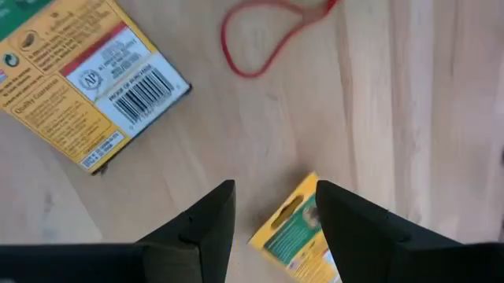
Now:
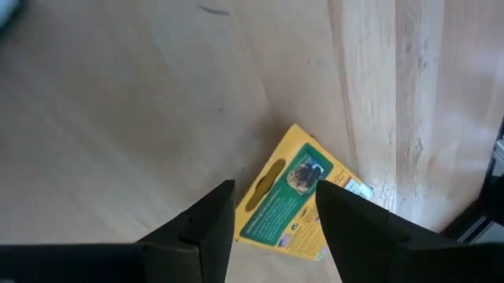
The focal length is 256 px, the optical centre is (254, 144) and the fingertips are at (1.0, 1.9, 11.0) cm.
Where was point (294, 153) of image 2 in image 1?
[310, 193]
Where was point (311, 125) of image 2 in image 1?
[325, 174]
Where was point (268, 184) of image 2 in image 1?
[289, 213]
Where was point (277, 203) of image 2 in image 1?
[293, 229]
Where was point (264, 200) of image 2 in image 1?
[284, 223]
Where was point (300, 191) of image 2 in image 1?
[311, 226]
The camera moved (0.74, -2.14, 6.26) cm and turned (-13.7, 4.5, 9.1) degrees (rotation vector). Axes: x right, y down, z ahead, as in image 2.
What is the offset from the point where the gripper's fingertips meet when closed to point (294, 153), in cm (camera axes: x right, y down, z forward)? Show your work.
Match in image 1: (310, 193)
Lens distortion: small
Corrected for the turn = (310, 193) rotated by (13.7, -4.5, -9.1) degrees = (291, 124)
Parallax in y = 124 − 153 = -29 px
Pixels from centre = 124 − 144 = -20 px
Depth = (focal length × move down − pixels from centre × move ahead) ÷ parallax = (256 × (-2.14) − (-20) × 6.26) ÷ (-29) = (-547.84 − (-125.2)) ÷ (-29) = -422.64 ÷ (-29) = 14.6 cm
Right of the camera = (x − centre x) × depth ÷ focal length = (294 − 254) × 14.6 ÷ 256 = 2.3 cm
Down from the camera = (y − centre y) × depth ÷ focal length = (153 − 144) × 14.6 ÷ 256 = 0.5 cm
From the fingertips = (right, down, depth) − fingertips = (2.3, 0.5, 14.6) − (1.0, 1.9, 11.0) = (1.3, -1.4, 3.6) cm
Between the fingers? no
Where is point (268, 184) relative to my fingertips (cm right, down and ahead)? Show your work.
Match in image 1: (289, 213)
Lens distortion: small
Corrected for the turn = (289, 213) rotated by (13.7, -4.5, -9.1) degrees = (273, 146)
Parallax in y = 146 − 184 = -38 px
Pixels from centre = 146 − 144 = 2 px
Depth = (focal length × move down − pixels from centre × move ahead) ÷ parallax = (256 × (-2.14) − 2 × 6.26) ÷ (-38) = (-547.84 − 12.52) ÷ (-38) = -560.36 ÷ (-38) = 14.7 cm
Right of the camera = (x − centre x) × depth ÷ focal length = (268 − 254) × 14.7 ÷ 256 = 0.8 cm
Down from the camera = (y − centre y) × depth ÷ focal length = (184 − 144) × 14.7 ÷ 256 = 2.3 cm
From the fingertips = (right, down, depth) − fingertips = (0.8, 2.3, 14.7) − (1.0, 1.9, 11.0) = (-0.2, 0.4, 3.7) cm
Between the fingers? no
